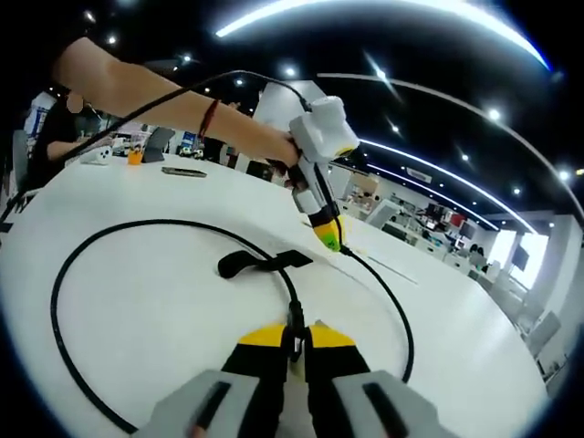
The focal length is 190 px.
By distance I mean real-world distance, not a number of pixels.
The estimated distance from the point at column 394, row 141 to the point at column 204, row 270 is 501.5 centimeters.
By my estimate, the point at column 409, row 353 is 12.3 centimeters from the camera.
In camera coordinates, the point at column 394, row 141 has a depth of 385.9 centimeters.
